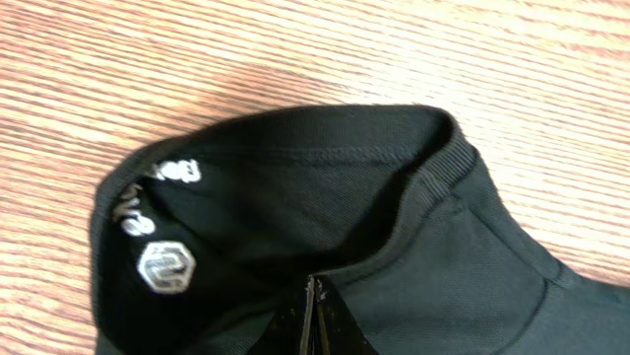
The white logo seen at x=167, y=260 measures 2.0 cm across.
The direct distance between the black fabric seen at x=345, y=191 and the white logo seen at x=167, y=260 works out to 6.9 cm.
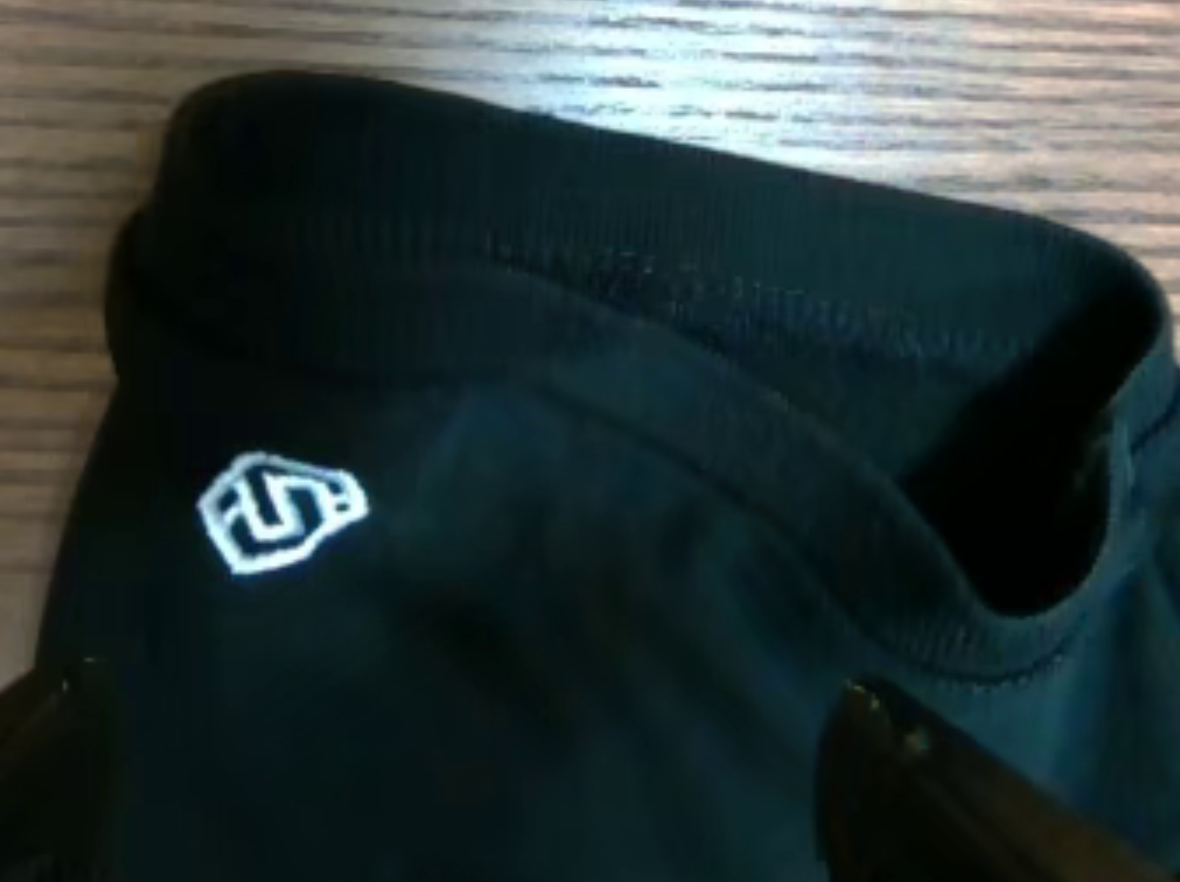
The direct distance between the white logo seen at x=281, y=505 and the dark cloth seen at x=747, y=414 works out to 5.9 cm.
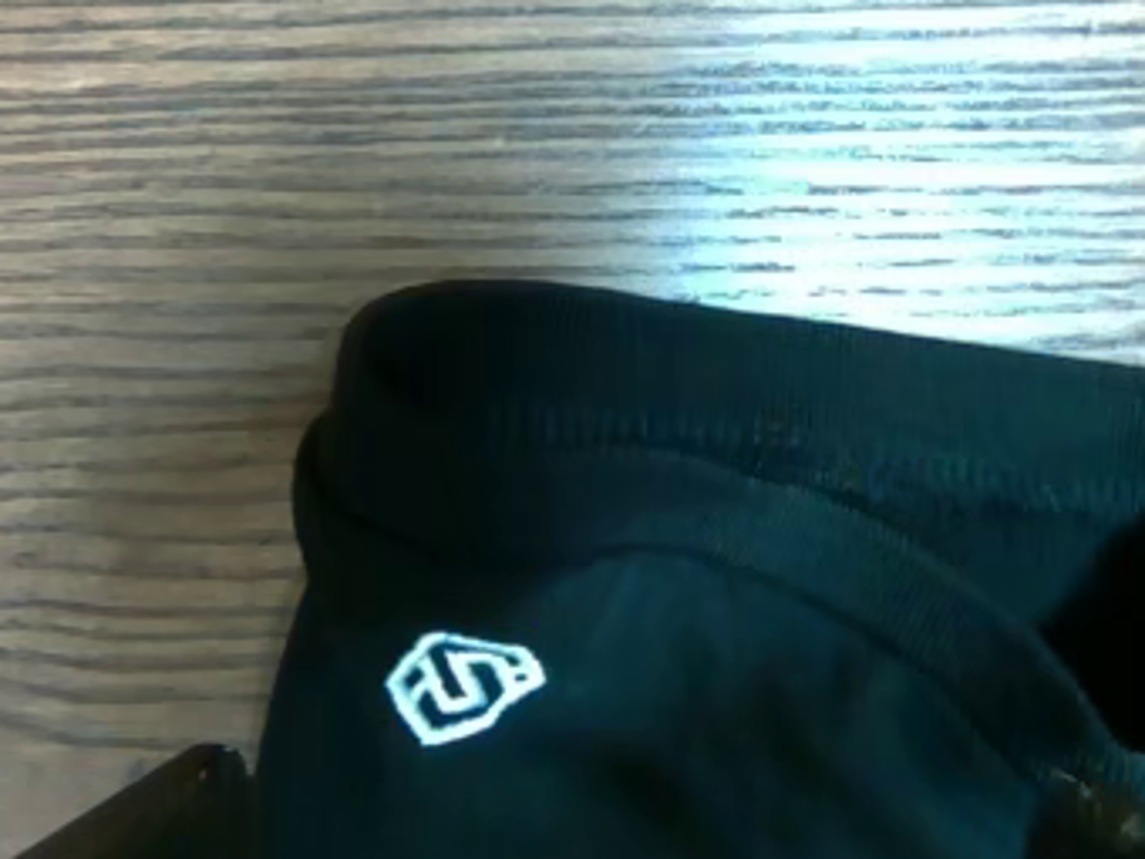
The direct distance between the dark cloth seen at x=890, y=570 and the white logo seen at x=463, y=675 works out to 5.8 cm.
